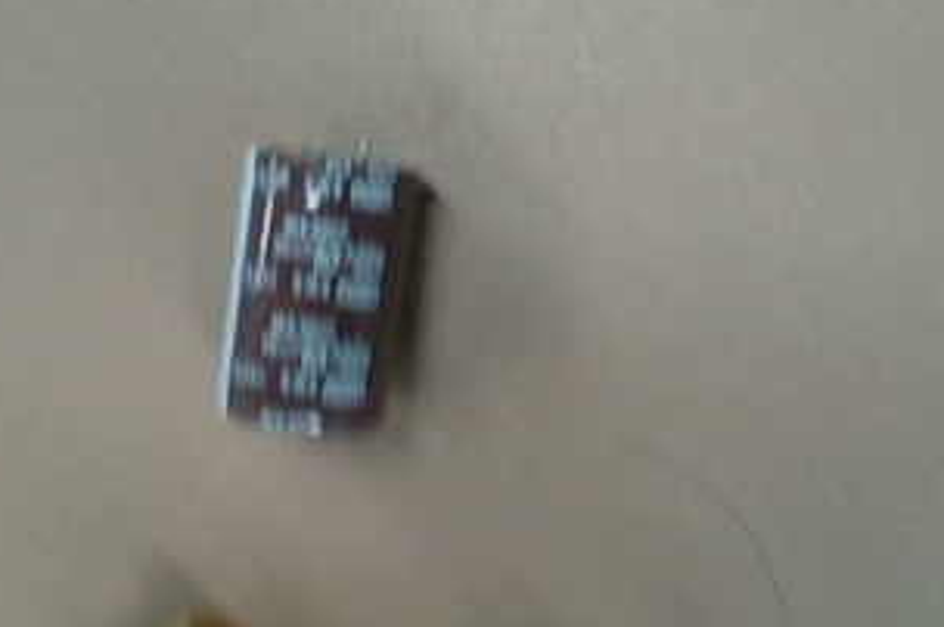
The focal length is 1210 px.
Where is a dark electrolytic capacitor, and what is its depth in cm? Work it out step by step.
Location: (327, 218)
Opposite edges: (302, 436), (338, 155)
Size in pixels = √((338 − 302)² + (436 − 155)²) = 283 px
Physical size ≈ 4.7 cm
Distance = focal length × physical size / size in pixels = 1210 × 4.7 / 283 = 20.1 cm
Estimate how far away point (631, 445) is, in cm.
21.6
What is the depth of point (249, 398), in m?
0.203
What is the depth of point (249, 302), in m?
0.202
